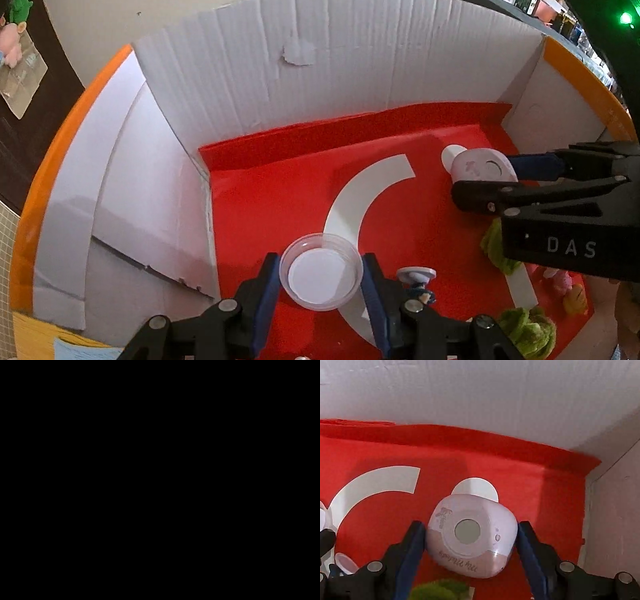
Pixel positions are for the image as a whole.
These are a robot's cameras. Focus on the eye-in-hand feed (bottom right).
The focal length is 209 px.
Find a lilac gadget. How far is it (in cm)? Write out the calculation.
Position in the image: (471, 535)
Edge pixels: (429, 521), (512, 549)
Size in pixels = √((512 − 429)² + (549 − 521)²) = 88 px
Real size ≈ 4.7 cm
Depth = focal length × real size ÷ size in pixels = 209 × 4.7 ÷ 88 = 11.2 cm
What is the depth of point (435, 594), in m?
0.10
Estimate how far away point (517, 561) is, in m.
0.12
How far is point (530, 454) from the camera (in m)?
0.13
